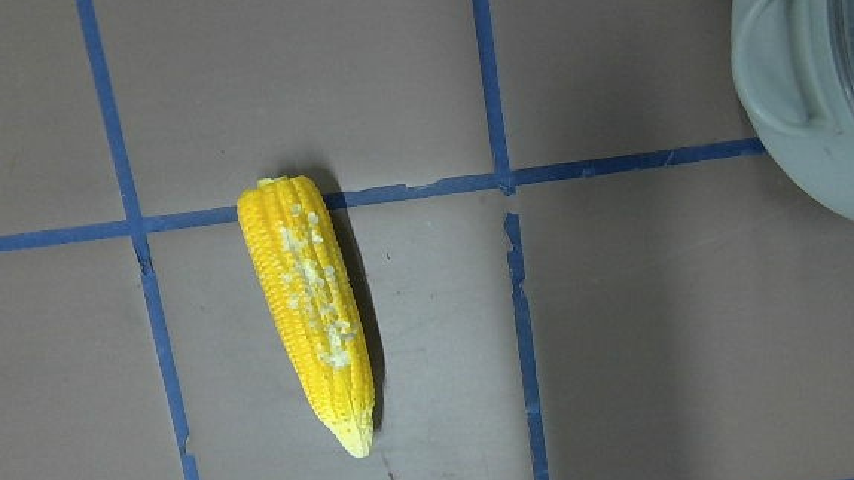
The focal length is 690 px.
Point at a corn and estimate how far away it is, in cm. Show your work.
Position in the image: (283, 216)
Opposite edges: (271, 180), (363, 455)
Span in pixels = sqrt((363 - 271)^2 + (455 - 180)^2) = 290 px
Real span: about 18.1 cm
Depth = focal length * real span / span in pixels = 690 * 18.1 / 290 = 43.1 cm
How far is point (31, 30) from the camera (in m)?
0.42
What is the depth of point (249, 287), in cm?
45.0
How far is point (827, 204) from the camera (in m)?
0.37
